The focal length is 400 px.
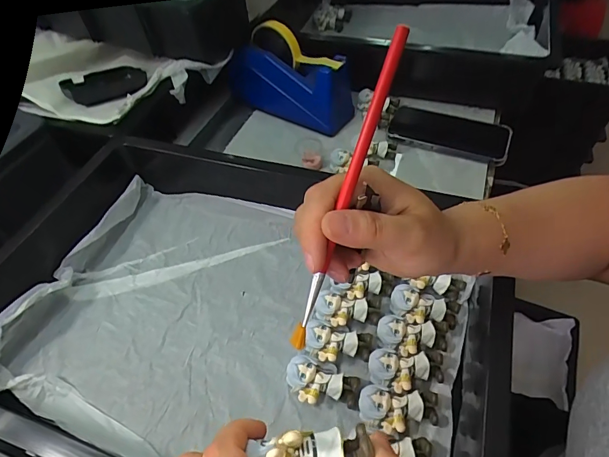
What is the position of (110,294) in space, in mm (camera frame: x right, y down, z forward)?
(-209, 72, 437)

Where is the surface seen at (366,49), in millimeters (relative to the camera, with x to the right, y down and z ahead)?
(92, -262, 592)

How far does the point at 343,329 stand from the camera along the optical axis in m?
0.383

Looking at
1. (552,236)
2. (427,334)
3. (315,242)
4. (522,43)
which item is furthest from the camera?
(522,43)

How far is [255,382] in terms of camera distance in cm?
36.8

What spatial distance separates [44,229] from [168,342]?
0.234m

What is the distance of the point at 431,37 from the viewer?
547mm

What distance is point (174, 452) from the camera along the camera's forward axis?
1.088ft

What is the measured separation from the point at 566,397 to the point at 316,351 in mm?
919

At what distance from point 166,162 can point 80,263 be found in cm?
14.4

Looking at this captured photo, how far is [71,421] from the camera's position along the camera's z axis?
13.77 inches

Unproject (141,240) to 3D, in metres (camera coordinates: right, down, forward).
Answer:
(-0.192, 0.014, 0.477)

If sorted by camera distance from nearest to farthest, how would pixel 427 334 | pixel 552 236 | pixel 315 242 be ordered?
pixel 315 242
pixel 552 236
pixel 427 334

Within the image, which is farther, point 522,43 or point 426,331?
point 522,43

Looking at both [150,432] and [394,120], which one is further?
[394,120]

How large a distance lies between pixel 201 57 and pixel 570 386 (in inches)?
42.61

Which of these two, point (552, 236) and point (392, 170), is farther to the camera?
point (392, 170)

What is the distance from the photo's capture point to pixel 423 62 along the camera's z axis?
584 mm

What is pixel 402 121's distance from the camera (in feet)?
2.051

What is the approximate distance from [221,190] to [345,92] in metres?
0.268

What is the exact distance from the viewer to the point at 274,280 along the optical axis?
0.437 metres

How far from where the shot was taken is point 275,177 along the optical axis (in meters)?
0.424

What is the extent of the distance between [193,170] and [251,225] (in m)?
0.092
